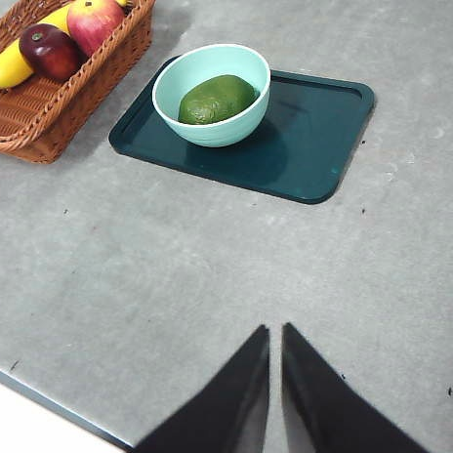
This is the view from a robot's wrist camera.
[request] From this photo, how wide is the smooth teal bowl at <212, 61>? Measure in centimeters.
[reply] Approx. 11.5 centimeters.
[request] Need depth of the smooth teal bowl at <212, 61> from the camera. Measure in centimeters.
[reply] Approx. 47.2 centimeters.
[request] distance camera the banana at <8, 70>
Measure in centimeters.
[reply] Approx. 52.6 centimeters.
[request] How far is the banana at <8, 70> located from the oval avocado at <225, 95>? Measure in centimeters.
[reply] Approx. 28.8 centimeters.
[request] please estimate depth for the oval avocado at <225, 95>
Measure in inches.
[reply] Approx. 17.2 inches.
